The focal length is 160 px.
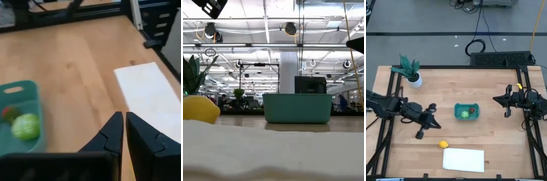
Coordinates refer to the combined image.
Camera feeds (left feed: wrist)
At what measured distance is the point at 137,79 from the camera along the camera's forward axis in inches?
15.78

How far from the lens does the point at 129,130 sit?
9.0 cm

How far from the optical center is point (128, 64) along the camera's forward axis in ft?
1.459

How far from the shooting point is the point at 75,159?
0.117 feet

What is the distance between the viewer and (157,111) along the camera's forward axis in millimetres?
336

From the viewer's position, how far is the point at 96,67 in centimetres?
44.3

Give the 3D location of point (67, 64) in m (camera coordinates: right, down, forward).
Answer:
(-0.061, -0.071, 0.458)

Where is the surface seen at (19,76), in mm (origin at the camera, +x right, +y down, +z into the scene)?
(-178, -35, 439)

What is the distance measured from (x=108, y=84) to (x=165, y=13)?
475mm

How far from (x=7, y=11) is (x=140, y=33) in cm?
44.8

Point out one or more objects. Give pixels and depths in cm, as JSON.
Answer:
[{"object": "green ball", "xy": [25, 127], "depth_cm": 30.2}]

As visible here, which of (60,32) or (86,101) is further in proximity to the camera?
(60,32)

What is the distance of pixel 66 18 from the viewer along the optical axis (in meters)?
0.584

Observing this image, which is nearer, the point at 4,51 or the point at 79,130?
the point at 79,130

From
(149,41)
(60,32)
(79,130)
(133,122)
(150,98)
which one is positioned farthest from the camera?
(60,32)

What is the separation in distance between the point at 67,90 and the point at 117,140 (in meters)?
0.341

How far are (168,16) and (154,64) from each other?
374 millimetres

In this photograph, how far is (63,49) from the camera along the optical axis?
0.499 metres
